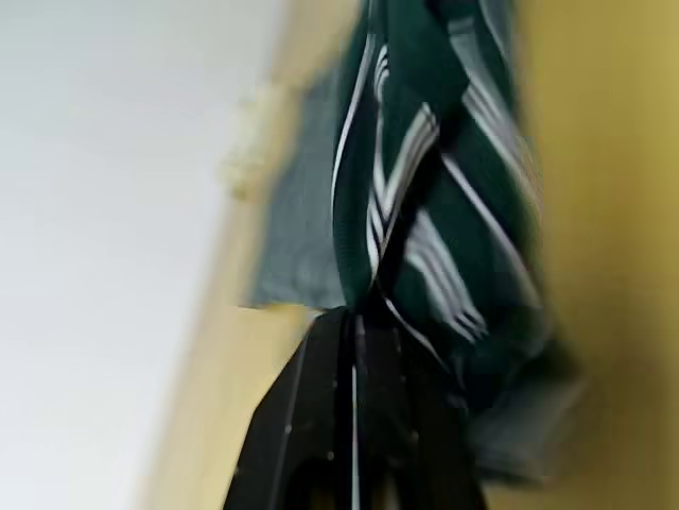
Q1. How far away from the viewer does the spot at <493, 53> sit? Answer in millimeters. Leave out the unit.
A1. 128

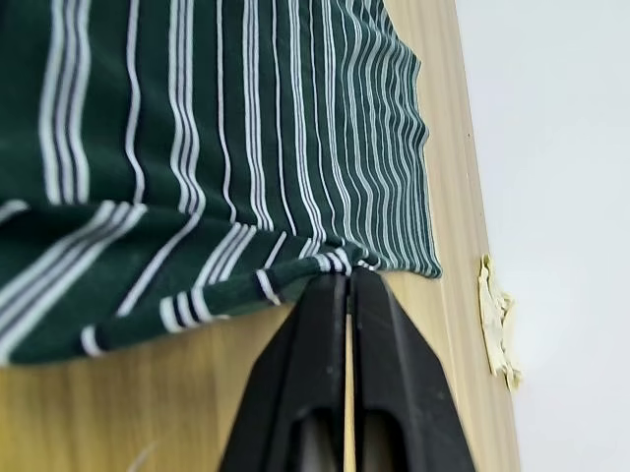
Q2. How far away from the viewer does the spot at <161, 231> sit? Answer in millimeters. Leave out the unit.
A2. 102

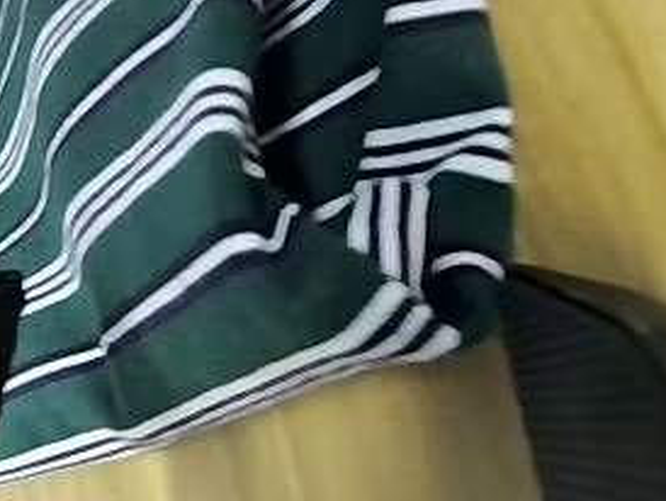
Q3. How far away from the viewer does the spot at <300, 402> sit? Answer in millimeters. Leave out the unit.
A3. 129

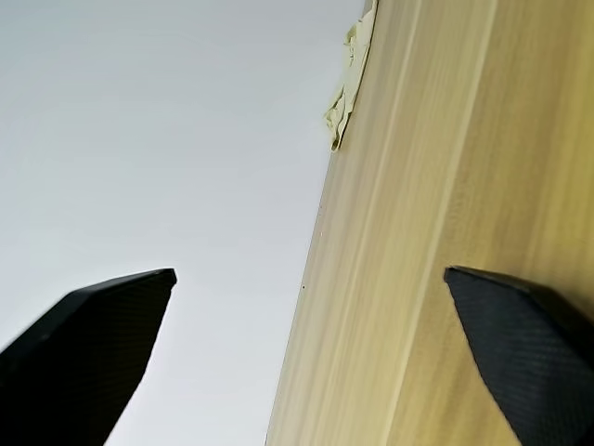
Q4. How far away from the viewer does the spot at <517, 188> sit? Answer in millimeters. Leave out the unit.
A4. 106

